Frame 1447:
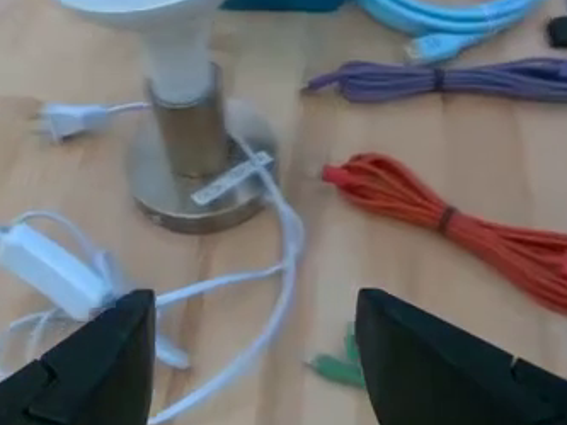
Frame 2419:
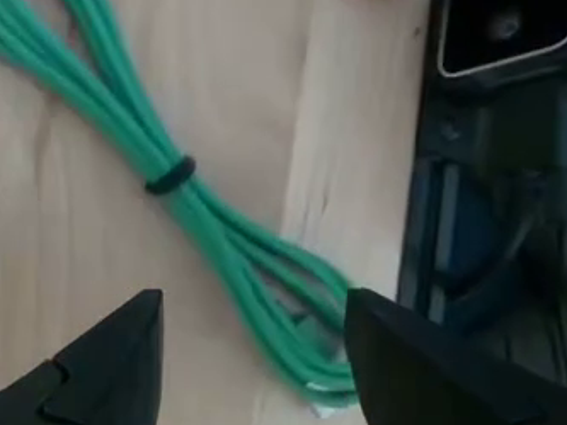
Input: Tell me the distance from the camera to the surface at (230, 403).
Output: The surface at (230, 403) is at a depth of 15.2 cm.
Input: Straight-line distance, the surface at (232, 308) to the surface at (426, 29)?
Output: From the surface at (232, 308) to the surface at (426, 29) it is 11.5 cm.
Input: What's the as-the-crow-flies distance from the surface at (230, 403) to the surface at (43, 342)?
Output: The real-world distance between the surface at (230, 403) and the surface at (43, 342) is approximately 5.4 cm.
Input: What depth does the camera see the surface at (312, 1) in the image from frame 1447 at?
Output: The distance from the camera to the surface at (312, 1) in the image from frame 1447 comes out to 43.0 cm.
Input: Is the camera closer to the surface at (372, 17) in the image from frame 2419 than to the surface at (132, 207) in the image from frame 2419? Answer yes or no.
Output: no
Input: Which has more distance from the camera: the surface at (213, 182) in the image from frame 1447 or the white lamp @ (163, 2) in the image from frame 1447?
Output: For the white lamp @ (163, 2) in the image from frame 1447 versus the surface at (213, 182) in the image from frame 1447, the deeper object is the surface at (213, 182) in the image from frame 1447.
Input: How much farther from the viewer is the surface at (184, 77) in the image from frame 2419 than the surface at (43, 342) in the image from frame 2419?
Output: The depth of the surface at (184, 77) in the image from frame 2419 minus the depth of the surface at (43, 342) in the image from frame 2419 comes out to 2.2 cm.
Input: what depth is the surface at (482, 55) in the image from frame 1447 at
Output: The depth of the surface at (482, 55) in the image from frame 1447 is 40.8 cm.
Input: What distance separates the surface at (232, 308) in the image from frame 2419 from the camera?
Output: The distance from the camera to the surface at (232, 308) in the image from frame 2419 is 15.3 cm.
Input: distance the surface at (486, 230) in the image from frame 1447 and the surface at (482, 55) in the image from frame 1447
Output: Between the surface at (486, 230) in the image from frame 1447 and the surface at (482, 55) in the image from frame 1447, the distance is 15.4 cm.
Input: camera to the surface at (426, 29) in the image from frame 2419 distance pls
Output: From the lens, the surface at (426, 29) in the image from frame 2419 is about 19.3 cm away.
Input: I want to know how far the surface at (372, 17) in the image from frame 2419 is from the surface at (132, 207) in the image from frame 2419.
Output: The surface at (132, 207) in the image from frame 2419 lies at a distance from the surface at (372, 17) in the image from frame 2419 of about 10.0 cm.
